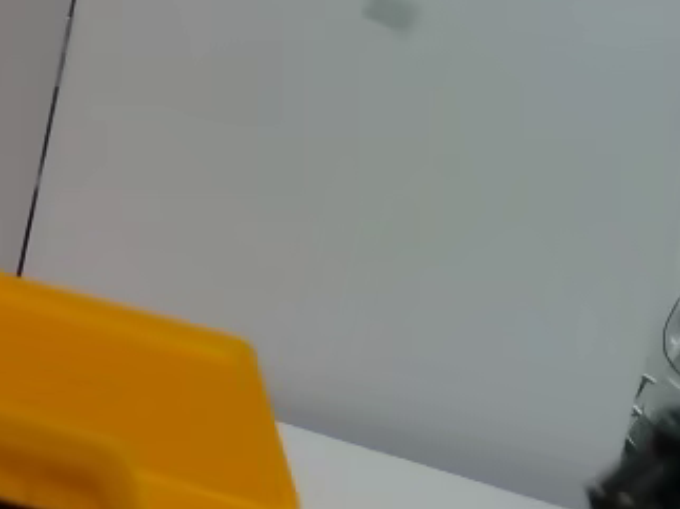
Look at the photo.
How far does the camera sit from pixel <290, 391>? Report lengths in centimetres. 83.0
Please report the distance between the lens and pixel <643, 163>. Report lengths in centimetres. 77.5
What's the as-the-crow-flies distance from pixel <643, 163> to pixel <36, 438>? Report lengths in centimetres. 49.1
